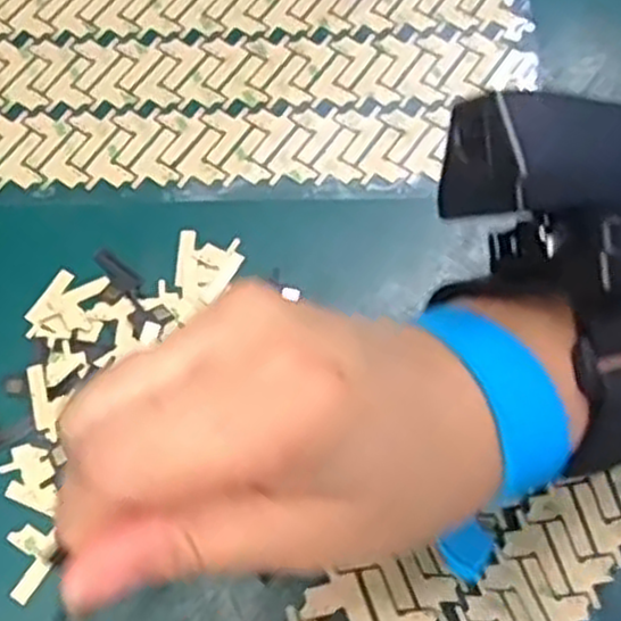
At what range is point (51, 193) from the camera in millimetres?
311

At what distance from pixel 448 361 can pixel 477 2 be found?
0.20 m

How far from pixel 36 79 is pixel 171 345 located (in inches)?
7.67

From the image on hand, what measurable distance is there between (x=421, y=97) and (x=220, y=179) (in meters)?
0.09

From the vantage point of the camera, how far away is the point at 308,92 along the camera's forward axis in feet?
1.10

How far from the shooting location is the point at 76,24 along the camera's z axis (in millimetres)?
340

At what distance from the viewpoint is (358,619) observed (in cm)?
21.8

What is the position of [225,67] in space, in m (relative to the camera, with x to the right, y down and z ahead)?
(-0.034, -0.094, 0.338)

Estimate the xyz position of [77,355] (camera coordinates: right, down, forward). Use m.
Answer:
(-0.078, 0.015, 0.283)

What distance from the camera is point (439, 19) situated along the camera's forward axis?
35.2 centimetres

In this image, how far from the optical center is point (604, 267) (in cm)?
20.4

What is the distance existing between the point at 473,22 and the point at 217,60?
0.10 metres

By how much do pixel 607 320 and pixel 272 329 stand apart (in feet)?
0.28

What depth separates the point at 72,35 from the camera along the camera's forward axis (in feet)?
1.11

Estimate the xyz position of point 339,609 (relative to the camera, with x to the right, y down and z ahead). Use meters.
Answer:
(0.007, 0.076, 0.219)

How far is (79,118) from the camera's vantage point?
0.32 meters

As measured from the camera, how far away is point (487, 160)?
0.20 m

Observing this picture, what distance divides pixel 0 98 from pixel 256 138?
0.10 meters
